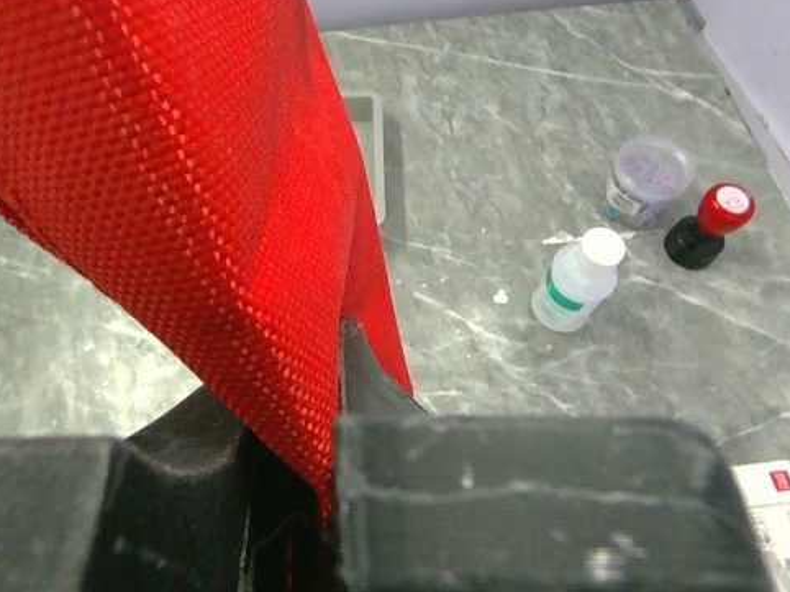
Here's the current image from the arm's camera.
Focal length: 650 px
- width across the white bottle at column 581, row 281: 4.5 cm
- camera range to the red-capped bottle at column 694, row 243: 51.2 cm
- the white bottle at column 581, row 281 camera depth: 44.4 cm
